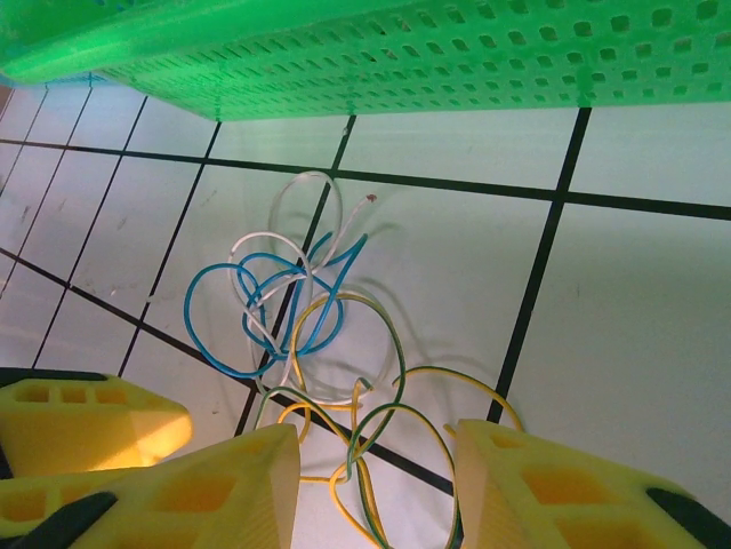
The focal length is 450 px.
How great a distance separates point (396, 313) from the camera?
0.168 metres

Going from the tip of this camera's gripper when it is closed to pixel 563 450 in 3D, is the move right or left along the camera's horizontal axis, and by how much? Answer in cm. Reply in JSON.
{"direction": "right", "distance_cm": 3.1}

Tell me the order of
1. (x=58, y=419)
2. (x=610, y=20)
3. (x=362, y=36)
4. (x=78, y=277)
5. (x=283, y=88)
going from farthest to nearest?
(x=78, y=277)
(x=283, y=88)
(x=58, y=419)
(x=362, y=36)
(x=610, y=20)

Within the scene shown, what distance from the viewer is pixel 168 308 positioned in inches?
9.51

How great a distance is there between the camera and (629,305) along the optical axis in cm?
12.9

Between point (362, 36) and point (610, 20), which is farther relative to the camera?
point (362, 36)

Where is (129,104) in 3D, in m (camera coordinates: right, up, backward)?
(-0.176, 0.130, -0.334)

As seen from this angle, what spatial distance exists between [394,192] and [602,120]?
0.254 ft

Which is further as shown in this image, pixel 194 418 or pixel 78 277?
pixel 78 277

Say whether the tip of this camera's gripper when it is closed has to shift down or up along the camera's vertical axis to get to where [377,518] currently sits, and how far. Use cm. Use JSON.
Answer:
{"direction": "down", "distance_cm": 4.5}

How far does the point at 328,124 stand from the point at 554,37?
128 millimetres

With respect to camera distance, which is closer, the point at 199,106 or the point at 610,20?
the point at 610,20

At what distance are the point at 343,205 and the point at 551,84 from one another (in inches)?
3.71

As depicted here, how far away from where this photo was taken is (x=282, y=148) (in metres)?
0.228

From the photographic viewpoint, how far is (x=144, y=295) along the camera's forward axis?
25.7 cm

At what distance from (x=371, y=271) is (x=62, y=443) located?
0.122 m

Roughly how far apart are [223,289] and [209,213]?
50 mm

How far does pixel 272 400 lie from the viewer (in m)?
0.187

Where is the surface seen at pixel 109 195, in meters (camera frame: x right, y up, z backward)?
(-0.179, 0.059, -0.312)

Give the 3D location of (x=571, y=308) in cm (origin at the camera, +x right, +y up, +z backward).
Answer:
(6.3, -0.9, -13.7)

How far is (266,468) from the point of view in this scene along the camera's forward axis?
0.071 metres

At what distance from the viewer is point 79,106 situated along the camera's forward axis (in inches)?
15.15

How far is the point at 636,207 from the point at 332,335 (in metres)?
0.113

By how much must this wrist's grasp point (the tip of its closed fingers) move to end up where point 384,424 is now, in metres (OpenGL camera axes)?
(0.005, -0.016, -0.063)

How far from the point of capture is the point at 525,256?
14.8cm

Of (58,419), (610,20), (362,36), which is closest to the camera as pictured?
(610,20)

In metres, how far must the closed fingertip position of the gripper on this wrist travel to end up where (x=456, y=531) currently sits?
0.065
